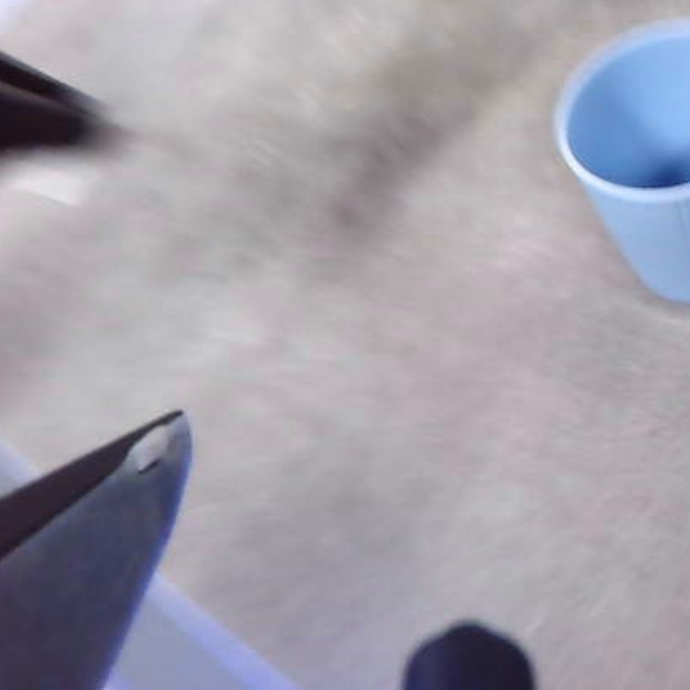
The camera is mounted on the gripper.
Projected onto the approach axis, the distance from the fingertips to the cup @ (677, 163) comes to 9 inches.
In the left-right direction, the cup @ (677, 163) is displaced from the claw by 4 inches right.
